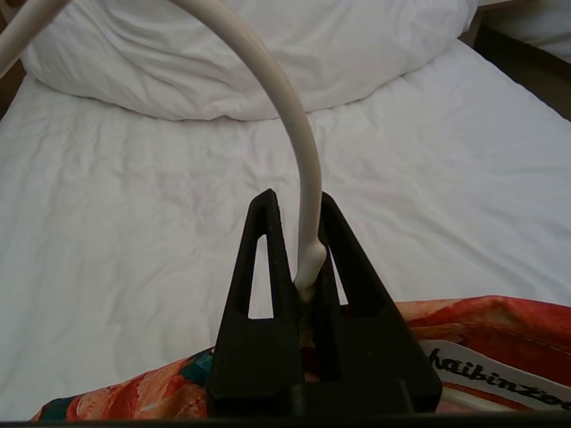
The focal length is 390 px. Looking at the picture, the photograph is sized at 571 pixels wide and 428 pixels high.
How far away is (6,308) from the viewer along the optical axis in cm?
52.3

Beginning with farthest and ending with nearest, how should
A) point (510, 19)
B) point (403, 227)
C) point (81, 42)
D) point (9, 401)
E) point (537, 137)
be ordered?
point (510, 19) > point (81, 42) > point (537, 137) > point (403, 227) > point (9, 401)

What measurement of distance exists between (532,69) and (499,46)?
189mm

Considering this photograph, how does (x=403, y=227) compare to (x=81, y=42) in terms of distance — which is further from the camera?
(x=81, y=42)

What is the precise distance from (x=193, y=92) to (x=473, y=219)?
580mm

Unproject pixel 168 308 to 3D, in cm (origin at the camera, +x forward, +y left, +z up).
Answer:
(51.5, 15.9, -12.8)

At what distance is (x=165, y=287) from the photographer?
540 millimetres

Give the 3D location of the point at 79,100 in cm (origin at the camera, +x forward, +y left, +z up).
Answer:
(93.6, 51.3, 28.3)

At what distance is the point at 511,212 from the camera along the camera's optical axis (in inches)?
23.30

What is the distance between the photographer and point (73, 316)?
512 millimetres

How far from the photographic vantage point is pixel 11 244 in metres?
0.611

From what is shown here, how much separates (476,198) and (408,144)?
0.554ft

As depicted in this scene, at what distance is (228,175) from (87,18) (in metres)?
0.514

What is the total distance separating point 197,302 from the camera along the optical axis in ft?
1.708

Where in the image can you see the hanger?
(292, 112)

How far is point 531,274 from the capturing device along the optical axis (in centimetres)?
51.5

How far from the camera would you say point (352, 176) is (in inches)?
26.87

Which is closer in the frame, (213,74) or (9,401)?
(9,401)
